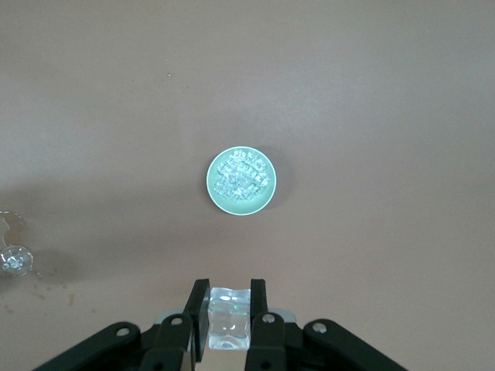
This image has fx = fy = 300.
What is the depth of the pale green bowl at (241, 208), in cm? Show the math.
Actual size ≈ 13.7 cm
Edge pixels: (241, 146), (241, 215)
Size in the image = 215 - 146 = 69 px
Depth = focal length × actual size / size in the image = 300 × 13.7 / 69 = 59.6 cm
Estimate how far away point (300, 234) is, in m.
0.651
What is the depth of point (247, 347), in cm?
16.8
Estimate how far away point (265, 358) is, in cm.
8.8
